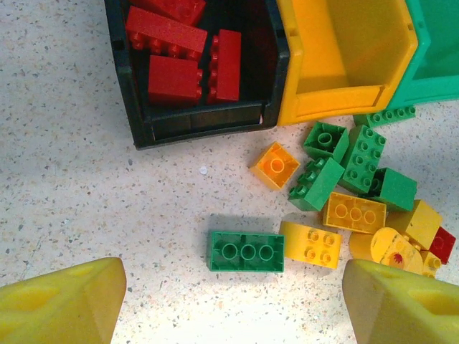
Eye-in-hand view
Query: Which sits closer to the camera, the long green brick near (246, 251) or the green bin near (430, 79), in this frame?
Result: long green brick
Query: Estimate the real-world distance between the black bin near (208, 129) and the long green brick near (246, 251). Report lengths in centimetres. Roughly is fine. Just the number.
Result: 11
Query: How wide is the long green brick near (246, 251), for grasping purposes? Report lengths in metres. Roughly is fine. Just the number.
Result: 0.03
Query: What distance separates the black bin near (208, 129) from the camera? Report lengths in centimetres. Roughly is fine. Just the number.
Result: 23
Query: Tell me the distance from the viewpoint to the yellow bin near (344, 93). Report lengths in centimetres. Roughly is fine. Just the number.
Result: 25
